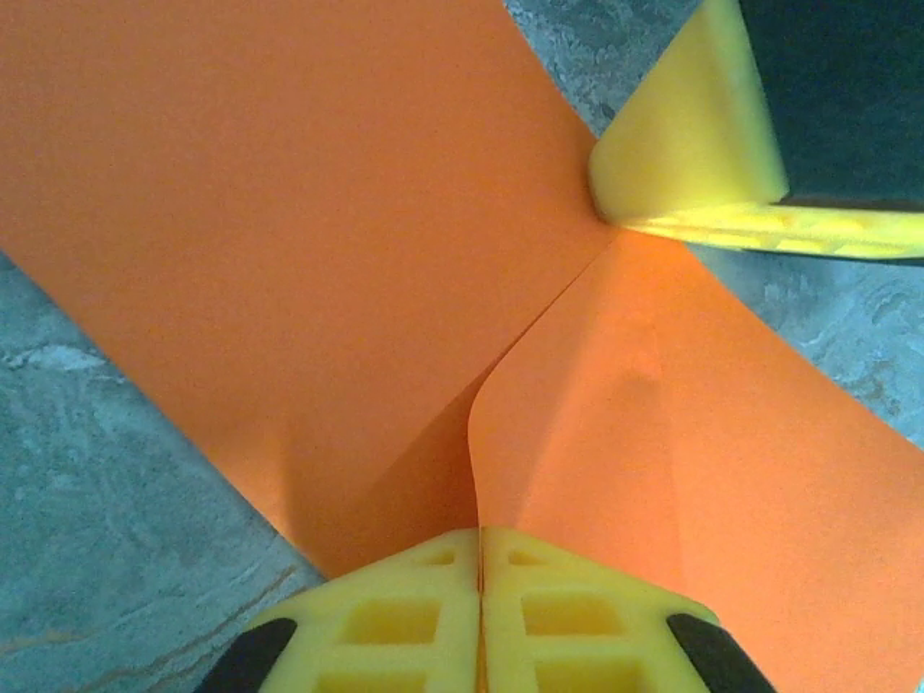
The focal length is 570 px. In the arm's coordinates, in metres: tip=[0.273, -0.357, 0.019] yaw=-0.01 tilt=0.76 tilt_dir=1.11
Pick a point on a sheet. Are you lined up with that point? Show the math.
Sheet: pixel (289, 231)
Going straight down, the gripper lands at: (471, 558)
Gap right in the picture ≈ -0.033 m
Gap up in the picture ≈ 0.054 m
Picture right, in the arm's axes = (cos(yaw), sin(yaw)) = (cos(-0.01), sin(-0.01)) = (1.000, -0.010)
Picture up, in the arm's axes = (-sin(yaw), cos(yaw)) = (0.010, 1.000)
Move = gap right * picture right + gap up * picture up = -0.033 * (1.000, -0.010) + 0.054 * (0.010, 1.000) = (-0.032, 0.054) m
Goal = tip + move = (0.273, -0.357) + (-0.032, 0.054) = (0.241, -0.303) m
Distance to move = sqrt((-0.032)^2 + 0.054^2) = 0.063 m
Lined up (within 0.02 m)? 0.063 >= 0.02, so no
